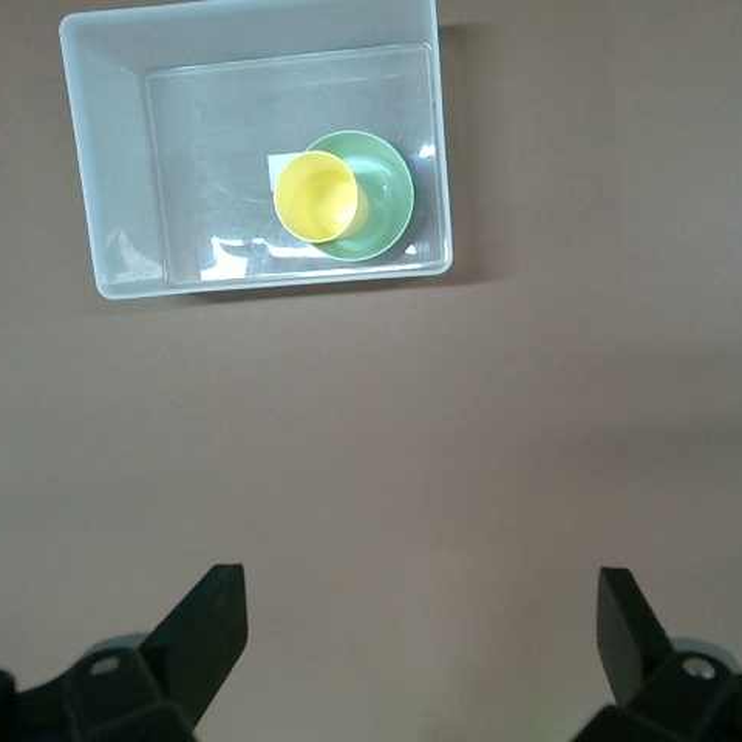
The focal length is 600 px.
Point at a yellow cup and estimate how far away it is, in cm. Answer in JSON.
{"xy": [322, 204], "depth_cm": 54.7}
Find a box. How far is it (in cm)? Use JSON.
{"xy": [192, 93], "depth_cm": 60.0}
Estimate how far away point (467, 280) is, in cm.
61.0
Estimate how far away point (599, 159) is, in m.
0.587
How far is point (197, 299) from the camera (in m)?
0.626
